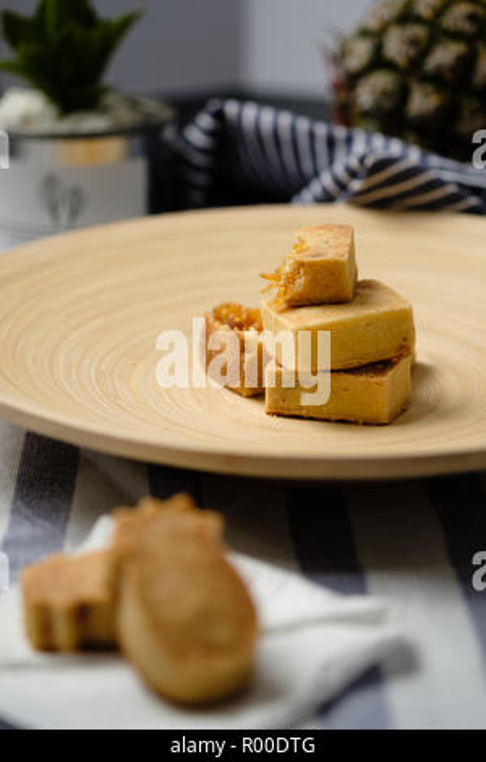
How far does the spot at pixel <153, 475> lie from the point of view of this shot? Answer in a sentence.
It's about 0.598 metres away.
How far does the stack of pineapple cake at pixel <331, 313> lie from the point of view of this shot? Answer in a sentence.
It's about 0.618 metres away.
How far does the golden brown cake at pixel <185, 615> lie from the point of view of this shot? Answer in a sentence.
It's about 0.455 metres away.
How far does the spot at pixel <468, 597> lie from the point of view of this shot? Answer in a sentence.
It's about 0.534 metres away.
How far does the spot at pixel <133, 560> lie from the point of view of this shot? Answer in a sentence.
It's about 0.465 metres away.
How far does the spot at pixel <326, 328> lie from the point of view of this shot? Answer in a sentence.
It's about 0.608 metres away.
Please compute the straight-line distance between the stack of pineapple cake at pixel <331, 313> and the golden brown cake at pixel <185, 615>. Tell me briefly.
0.191 metres or so.
